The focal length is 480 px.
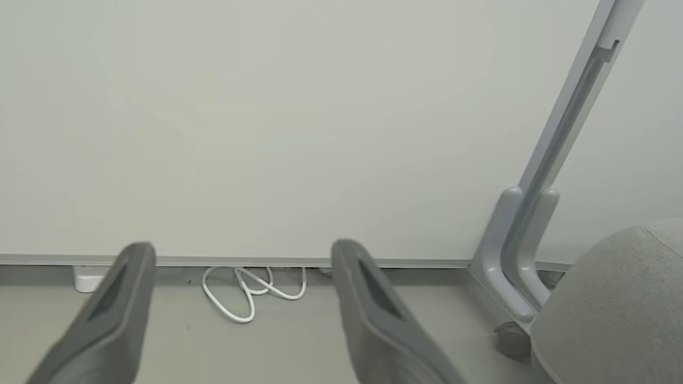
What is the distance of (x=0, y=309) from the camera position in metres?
0.667

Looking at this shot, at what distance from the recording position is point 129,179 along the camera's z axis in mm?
678

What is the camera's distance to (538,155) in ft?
2.925

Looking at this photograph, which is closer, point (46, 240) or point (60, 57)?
point (60, 57)

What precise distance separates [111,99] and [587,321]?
2.244 ft

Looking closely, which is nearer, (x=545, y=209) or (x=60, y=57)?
(x=60, y=57)

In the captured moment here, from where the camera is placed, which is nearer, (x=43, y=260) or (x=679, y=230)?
(x=679, y=230)

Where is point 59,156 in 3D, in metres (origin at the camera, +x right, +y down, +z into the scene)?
(-0.406, -0.054, 0.628)

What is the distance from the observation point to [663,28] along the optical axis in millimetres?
824

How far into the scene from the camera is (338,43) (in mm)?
681

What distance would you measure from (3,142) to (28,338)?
297 millimetres

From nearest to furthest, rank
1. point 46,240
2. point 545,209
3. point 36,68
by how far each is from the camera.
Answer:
point 36,68
point 46,240
point 545,209

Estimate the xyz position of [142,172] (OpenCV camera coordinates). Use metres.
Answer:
(-0.299, -0.031, 0.680)

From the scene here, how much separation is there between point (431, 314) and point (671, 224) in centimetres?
41.1

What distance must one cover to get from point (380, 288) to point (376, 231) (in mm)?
785

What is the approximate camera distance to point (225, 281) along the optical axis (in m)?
0.859

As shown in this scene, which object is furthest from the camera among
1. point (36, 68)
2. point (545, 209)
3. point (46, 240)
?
point (545, 209)

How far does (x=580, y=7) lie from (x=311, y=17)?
40.8cm

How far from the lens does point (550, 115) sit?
2.801 feet

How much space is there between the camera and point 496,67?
0.775m

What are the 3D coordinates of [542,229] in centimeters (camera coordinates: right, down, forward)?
(37.8, 7.4, 97.2)

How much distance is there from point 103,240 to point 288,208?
31.1cm

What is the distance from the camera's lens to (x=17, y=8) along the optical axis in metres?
0.530
